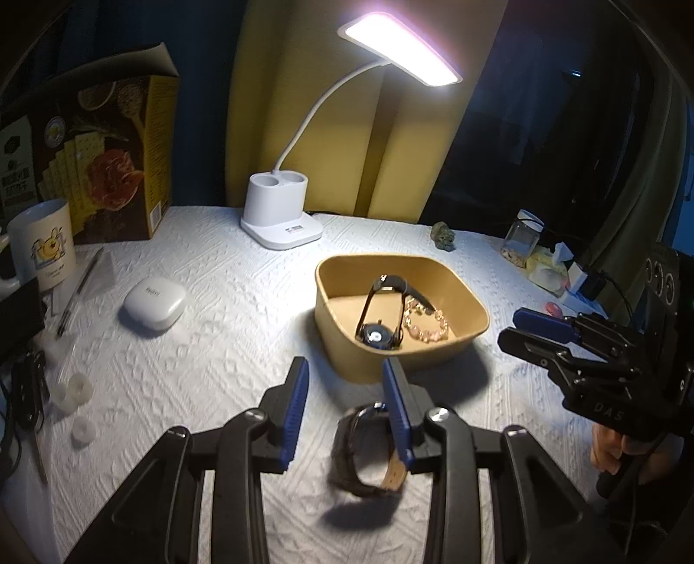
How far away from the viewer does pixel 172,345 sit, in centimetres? 19.0 centimetres.
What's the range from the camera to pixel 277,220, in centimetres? 34.9 centimetres, roughly.
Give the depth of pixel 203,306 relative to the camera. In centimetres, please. It's roughly 23.1 centimetres from the lens.
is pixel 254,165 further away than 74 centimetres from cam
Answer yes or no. no
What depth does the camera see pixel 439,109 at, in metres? It's roughly 0.322 metres from the lens.
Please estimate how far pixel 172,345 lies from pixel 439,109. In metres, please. Best guess: 0.463 metres.
